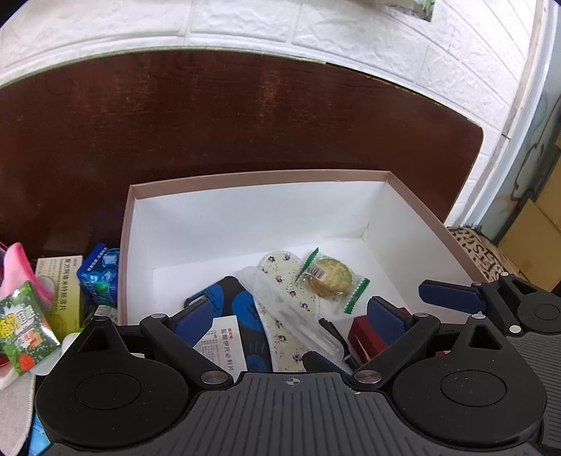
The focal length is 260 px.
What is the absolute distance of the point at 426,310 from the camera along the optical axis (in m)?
0.28

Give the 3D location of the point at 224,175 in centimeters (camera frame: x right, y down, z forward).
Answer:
(-6.2, -5.9, 23.6)

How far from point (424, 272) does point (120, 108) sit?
358 millimetres

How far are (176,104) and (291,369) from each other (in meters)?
0.26

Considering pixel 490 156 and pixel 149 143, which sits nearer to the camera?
pixel 149 143

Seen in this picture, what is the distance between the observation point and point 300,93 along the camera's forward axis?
0.22 meters

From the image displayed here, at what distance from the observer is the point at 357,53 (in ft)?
0.78

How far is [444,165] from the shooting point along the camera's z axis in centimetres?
36.5

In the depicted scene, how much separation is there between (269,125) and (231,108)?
41mm

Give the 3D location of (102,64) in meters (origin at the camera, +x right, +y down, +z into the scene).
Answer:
(-0.150, -0.139, 0.132)

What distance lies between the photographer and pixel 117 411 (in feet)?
0.13

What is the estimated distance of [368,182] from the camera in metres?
0.31

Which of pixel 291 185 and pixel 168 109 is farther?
pixel 291 185

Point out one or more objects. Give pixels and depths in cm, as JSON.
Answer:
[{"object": "dark wooden table", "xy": [245, 116], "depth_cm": 21.7}, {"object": "white brick wall", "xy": [385, 31], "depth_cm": 22.5}]

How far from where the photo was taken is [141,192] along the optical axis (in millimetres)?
206

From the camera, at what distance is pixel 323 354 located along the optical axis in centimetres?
24.2

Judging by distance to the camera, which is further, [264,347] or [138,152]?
[264,347]

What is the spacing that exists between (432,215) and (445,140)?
0.16 m
